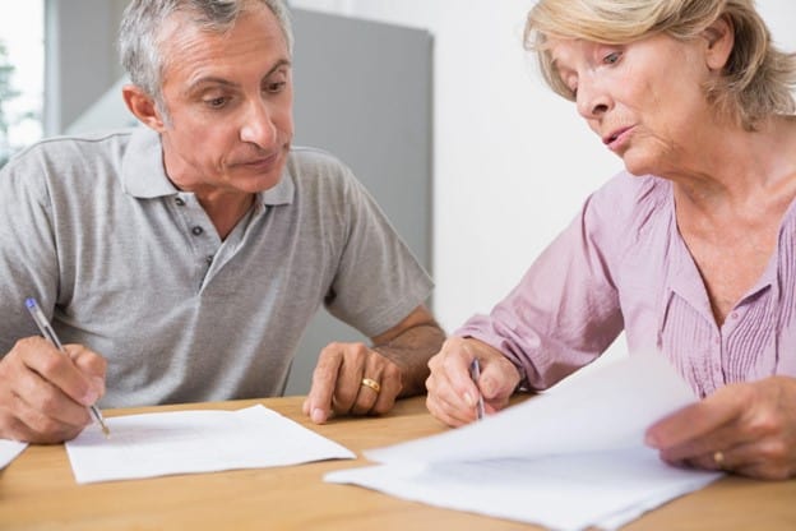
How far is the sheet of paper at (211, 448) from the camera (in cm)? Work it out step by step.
Edges: (73, 474), (350, 450)
Actual span ≈ 28.9 cm
Apparent span = sqrt((350 - 73)^2 + (474 - 450)^2) = 278 px
Focal length ≈ 880 px
Distance from the camera = focal length * actual span / apparent span = 880 * 28.9 / 278 = 91.5 cm
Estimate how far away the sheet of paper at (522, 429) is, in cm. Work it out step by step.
Edges: (368, 458), (653, 450)
Actual span ≈ 22.3 cm
Apparent span = sqrt((653 - 368)^2 + (458 - 450)^2) = 285 px
Distance from the camera = focal length * actual span / apparent span = 880 * 22.3 / 285 = 68.9 cm
